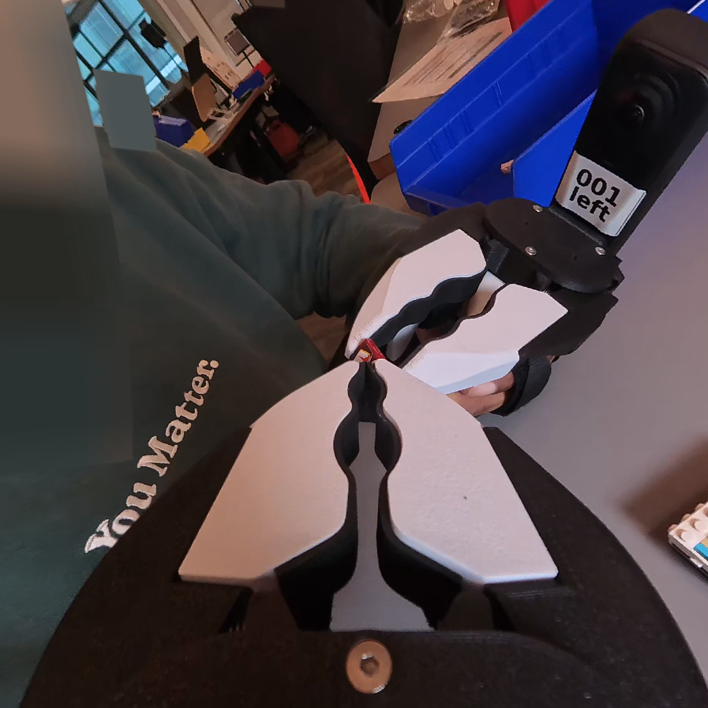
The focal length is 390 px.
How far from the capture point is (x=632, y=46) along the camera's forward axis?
15.3 cm

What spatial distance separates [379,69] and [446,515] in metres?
1.370

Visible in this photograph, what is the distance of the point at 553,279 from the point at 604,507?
13.3 cm

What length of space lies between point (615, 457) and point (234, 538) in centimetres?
23.9

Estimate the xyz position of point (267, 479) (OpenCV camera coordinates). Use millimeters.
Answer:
(-18, 26, 80)

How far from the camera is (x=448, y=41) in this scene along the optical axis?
2.883 feet

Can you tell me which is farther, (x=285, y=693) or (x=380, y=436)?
(x=380, y=436)

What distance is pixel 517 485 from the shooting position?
0.251 feet

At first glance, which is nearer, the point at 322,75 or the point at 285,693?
the point at 285,693

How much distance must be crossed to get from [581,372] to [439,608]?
253 millimetres

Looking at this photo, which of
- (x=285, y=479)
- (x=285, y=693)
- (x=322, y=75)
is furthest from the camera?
(x=322, y=75)

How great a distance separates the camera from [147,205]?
30.2 cm

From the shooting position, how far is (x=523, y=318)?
168 millimetres

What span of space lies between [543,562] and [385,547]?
27mm

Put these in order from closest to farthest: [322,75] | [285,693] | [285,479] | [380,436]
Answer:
[285,693] < [285,479] < [380,436] < [322,75]

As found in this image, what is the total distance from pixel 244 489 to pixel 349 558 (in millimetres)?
25

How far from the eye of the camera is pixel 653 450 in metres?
0.216

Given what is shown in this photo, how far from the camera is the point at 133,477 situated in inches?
8.70

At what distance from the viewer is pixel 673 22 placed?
0.150m

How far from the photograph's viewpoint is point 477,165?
1.669 feet

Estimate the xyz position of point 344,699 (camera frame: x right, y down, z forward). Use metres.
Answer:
(-0.001, 0.041, 0.043)

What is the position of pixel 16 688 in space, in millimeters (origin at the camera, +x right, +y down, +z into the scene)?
(-147, 147, 164)
